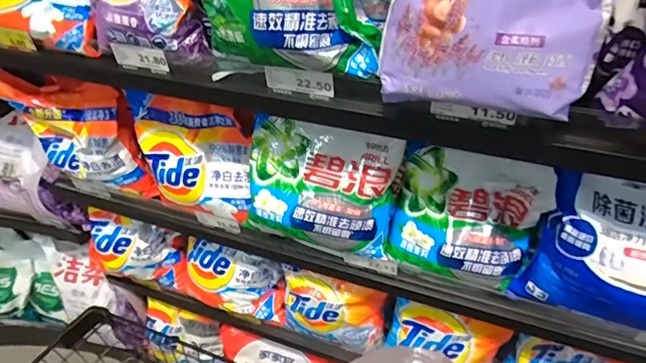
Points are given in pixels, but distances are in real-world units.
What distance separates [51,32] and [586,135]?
0.735m

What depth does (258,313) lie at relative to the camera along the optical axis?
1017 mm

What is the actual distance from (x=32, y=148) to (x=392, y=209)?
81.5 centimetres

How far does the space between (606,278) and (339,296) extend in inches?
18.03

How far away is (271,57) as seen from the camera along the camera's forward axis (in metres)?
0.515

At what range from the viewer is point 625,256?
0.543 metres

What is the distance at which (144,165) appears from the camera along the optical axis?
0.863 m

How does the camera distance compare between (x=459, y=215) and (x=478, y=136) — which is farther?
(x=459, y=215)

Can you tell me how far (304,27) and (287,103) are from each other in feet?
0.363

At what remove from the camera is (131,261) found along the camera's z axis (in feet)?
3.409

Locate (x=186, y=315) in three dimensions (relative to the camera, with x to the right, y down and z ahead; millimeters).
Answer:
(-362, 356, 1180)

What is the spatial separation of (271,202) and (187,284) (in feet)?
1.597

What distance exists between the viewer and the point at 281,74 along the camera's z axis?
55.1 centimetres

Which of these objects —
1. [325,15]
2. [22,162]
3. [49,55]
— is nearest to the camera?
[325,15]

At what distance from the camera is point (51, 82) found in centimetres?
83.9

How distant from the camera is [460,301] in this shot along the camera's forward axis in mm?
701

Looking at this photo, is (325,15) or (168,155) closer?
(325,15)

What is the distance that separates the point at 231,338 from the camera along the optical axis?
1148 mm

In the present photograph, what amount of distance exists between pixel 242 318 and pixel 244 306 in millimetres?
38

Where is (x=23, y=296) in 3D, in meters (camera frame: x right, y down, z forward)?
(-0.971, 0.373, 1.437)

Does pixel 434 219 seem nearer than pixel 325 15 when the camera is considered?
No

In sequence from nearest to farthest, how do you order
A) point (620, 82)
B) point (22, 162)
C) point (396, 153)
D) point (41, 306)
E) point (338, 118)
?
1. point (620, 82)
2. point (338, 118)
3. point (396, 153)
4. point (22, 162)
5. point (41, 306)

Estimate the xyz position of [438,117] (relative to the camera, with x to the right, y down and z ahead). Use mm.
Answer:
(131, -73, 506)
